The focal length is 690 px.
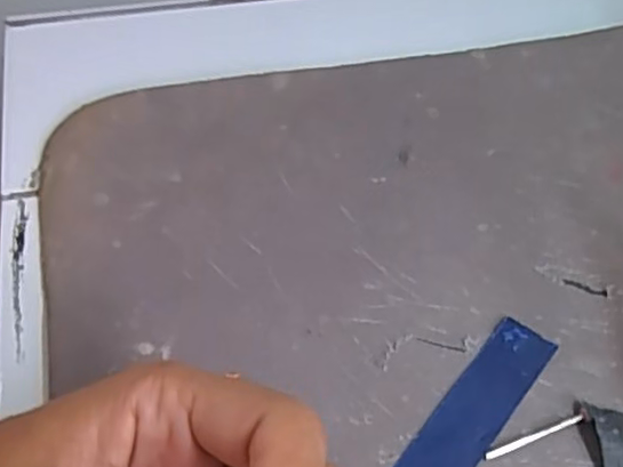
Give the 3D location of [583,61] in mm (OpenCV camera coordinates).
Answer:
(123, -78, 321)

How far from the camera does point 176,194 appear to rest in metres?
0.28

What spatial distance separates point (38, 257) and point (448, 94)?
7.30 inches

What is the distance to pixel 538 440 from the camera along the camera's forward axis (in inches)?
8.81

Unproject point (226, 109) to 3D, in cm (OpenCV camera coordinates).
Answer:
(-3.6, -5.3, 30.0)

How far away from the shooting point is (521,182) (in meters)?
0.28

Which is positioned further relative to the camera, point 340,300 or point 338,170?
point 338,170

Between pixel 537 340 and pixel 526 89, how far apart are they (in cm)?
12.6

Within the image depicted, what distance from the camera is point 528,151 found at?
0.29 meters

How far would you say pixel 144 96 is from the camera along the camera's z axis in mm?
299

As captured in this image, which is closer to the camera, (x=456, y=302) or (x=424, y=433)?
(x=424, y=433)

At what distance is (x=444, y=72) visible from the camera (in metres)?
0.32

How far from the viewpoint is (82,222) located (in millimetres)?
266

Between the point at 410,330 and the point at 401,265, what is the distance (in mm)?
27

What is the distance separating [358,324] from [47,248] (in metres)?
0.12

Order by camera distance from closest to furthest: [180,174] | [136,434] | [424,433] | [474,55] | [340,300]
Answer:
[136,434] → [424,433] → [340,300] → [180,174] → [474,55]

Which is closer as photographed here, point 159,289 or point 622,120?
point 159,289

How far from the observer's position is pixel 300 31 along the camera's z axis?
0.35 meters

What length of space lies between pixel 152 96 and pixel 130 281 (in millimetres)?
89

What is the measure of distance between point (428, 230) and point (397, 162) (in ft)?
0.11

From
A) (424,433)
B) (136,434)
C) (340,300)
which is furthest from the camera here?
(340,300)

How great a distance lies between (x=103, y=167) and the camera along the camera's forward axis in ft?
0.92

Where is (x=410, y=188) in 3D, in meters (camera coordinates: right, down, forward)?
(0.040, -0.018, 0.281)
